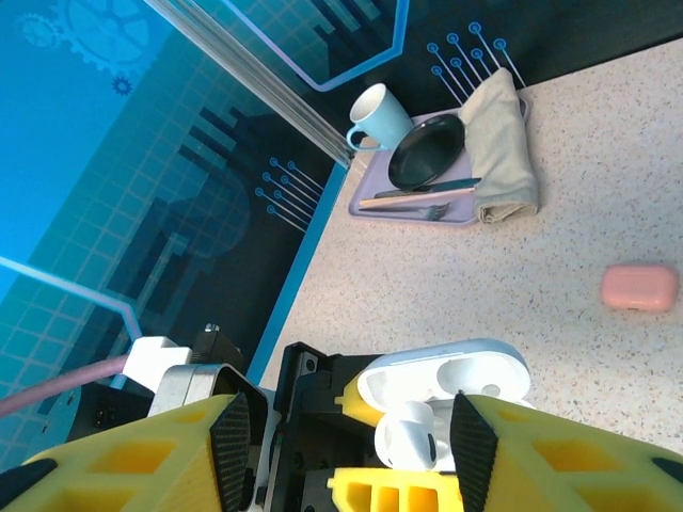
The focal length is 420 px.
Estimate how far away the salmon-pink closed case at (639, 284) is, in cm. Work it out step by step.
Actual span ≈ 4.2 cm
Opposite edges: (639, 265), (639, 309)
Apparent span = 309 - 265 = 44 px
Depth = focal length * actual span / apparent span = 420 * 4.2 / 44 = 40.1 cm
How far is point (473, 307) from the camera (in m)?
0.519
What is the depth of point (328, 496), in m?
0.156
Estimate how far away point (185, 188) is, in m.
0.760
